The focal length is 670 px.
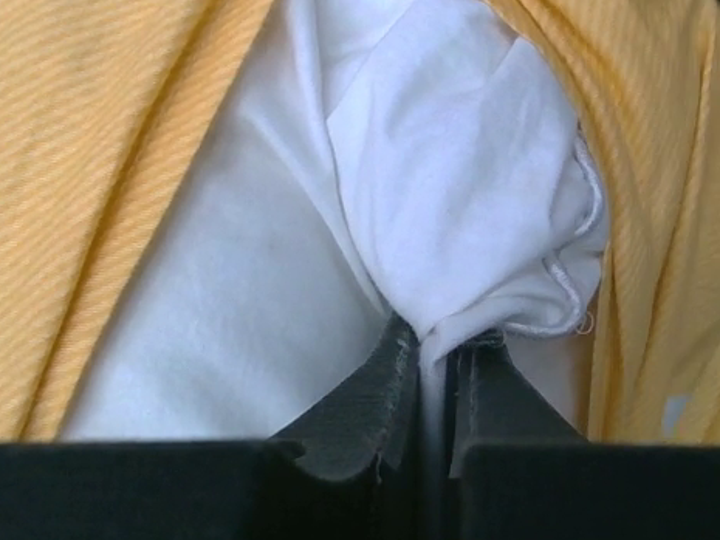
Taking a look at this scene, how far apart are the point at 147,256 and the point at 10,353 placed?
33mm

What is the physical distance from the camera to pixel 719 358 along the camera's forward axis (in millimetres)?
170

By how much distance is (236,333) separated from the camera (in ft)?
0.458

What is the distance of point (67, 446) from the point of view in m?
0.037

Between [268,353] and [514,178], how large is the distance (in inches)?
2.35

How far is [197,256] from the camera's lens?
14.2 centimetres

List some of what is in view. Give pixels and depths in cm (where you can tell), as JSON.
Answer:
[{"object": "white pillow", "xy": [437, 169], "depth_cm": 12.7}, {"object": "orange pillowcase", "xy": [51, 90]}]

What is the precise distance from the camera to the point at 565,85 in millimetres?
126

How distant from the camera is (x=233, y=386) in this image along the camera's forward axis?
13.9 cm

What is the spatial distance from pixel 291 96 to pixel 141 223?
0.039 metres

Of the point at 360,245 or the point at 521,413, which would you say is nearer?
the point at 521,413

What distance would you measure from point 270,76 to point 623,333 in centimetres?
9.2

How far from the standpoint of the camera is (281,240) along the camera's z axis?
0.143 meters

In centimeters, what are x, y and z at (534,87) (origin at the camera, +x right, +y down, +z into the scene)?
(3.4, -3.6, 12.7)

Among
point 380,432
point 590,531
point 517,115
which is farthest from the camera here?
point 517,115

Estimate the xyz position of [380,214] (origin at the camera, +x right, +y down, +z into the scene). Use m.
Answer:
(0.004, -0.011, 0.130)

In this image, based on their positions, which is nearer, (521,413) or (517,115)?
(521,413)

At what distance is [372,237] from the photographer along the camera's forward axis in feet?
0.430
